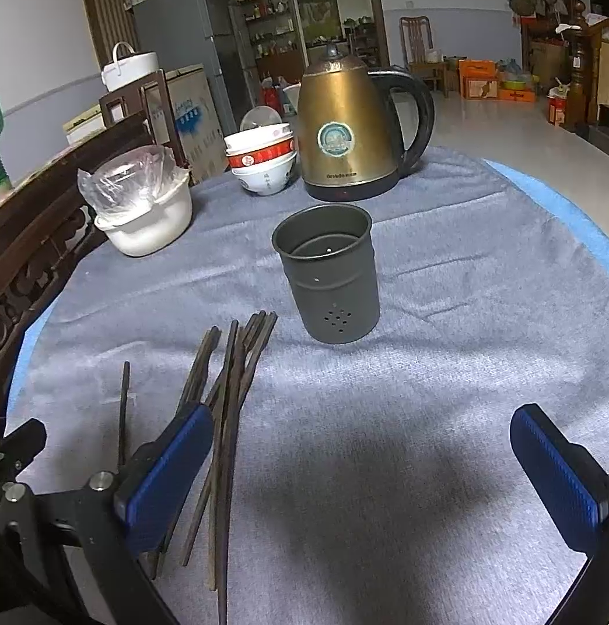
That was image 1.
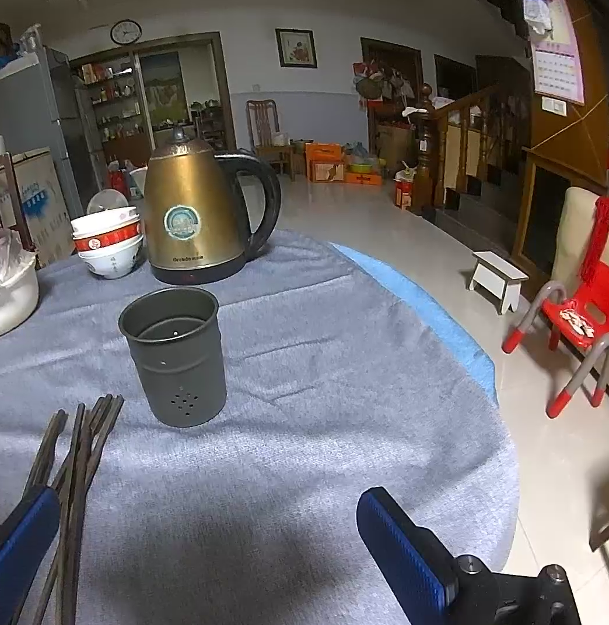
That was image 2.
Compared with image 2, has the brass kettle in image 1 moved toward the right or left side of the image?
Right.
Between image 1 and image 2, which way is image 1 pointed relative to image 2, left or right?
Left.
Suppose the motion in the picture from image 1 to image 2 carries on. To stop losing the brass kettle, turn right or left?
Left.
